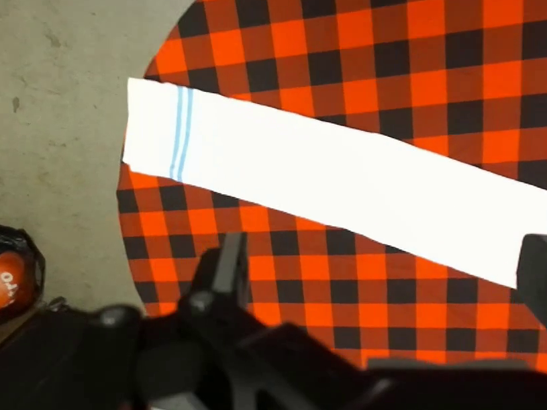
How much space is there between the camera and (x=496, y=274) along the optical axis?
648mm

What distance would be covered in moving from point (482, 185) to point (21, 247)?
1796 mm

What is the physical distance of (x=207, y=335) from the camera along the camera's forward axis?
10.6 centimetres

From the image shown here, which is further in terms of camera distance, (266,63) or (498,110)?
(266,63)

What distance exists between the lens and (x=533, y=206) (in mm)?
602

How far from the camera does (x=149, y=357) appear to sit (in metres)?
0.109

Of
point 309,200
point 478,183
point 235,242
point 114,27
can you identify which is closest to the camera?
point 235,242

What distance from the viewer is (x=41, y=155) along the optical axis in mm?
1789

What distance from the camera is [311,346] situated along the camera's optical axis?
9.4 cm

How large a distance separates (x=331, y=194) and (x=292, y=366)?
58.7cm

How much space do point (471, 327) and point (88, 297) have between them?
1648 mm

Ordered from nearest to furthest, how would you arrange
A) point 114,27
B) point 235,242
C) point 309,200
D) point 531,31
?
point 235,242 < point 531,31 < point 309,200 < point 114,27

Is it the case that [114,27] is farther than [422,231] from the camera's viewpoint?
Yes

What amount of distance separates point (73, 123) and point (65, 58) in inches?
8.44

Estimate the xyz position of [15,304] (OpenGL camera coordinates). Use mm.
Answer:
(-960, -373, -1879)

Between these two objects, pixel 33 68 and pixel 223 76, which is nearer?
pixel 223 76

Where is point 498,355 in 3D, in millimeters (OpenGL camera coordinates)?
(321, -216, -697)

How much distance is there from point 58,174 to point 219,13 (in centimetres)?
138.1

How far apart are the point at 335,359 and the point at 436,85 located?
1.812 feet

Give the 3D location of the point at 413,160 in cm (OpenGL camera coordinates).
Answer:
(17.8, 5.7, -62.2)

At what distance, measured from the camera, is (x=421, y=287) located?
0.689m

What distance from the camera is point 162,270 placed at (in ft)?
2.629

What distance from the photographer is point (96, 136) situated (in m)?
1.702
